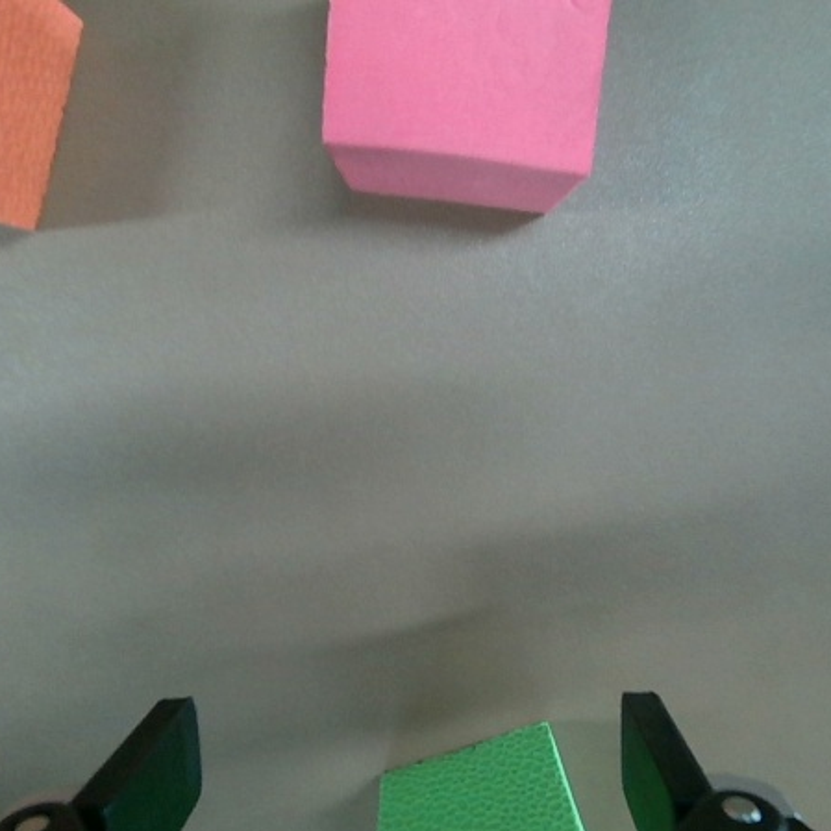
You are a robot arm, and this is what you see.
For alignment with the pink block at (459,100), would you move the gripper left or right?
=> right
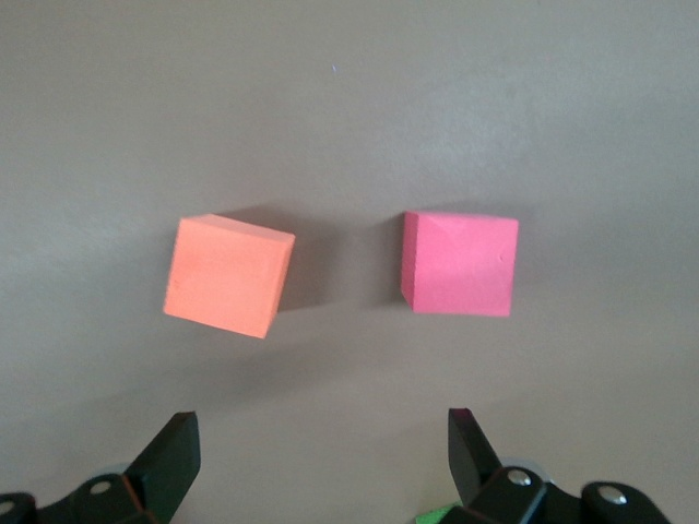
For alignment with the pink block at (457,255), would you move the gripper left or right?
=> right
